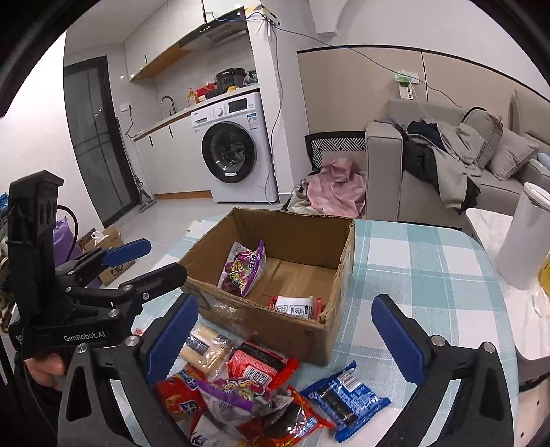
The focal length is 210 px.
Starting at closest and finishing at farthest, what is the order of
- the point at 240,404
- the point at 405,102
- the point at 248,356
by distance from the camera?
the point at 240,404, the point at 248,356, the point at 405,102

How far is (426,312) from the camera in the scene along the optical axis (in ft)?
0.758

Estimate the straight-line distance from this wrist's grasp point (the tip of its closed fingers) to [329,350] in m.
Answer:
0.104

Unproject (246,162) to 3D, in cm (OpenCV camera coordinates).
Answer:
(-30.2, -58.7, 156.1)

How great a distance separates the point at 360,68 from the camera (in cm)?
128.2

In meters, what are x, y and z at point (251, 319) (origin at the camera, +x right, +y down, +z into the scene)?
(-0.032, 0.080, 0.192)

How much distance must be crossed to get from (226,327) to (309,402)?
0.147 m

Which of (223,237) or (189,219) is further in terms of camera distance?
(189,219)

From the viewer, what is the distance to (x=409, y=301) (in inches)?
10.02

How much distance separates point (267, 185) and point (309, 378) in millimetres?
1586

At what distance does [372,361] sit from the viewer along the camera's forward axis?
20.0 cm

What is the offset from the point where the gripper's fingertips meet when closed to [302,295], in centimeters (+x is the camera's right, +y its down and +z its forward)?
(2.4, 4.7, 16.6)

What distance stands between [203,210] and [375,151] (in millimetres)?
1615

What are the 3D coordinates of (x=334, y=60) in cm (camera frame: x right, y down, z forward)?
(43.5, -155.4, 132.2)

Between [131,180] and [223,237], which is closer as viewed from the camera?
[223,237]

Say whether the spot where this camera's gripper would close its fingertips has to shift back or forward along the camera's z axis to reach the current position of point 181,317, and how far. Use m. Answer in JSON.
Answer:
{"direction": "back", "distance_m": 0.044}

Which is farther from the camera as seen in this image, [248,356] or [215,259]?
[215,259]

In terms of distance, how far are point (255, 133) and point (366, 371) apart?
1572 millimetres

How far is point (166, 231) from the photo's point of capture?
173.7 cm

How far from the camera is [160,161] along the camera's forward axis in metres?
2.121

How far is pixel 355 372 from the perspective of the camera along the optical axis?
0.193m

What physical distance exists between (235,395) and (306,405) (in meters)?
0.074

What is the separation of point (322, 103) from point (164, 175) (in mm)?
1992

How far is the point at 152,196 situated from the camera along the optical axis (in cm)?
256.6

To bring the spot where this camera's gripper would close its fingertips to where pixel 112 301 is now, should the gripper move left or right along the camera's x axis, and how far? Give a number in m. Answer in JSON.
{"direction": "left", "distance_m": 0.115}

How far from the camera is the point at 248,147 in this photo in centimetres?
148.4

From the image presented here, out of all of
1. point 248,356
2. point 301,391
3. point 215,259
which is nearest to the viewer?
point 301,391
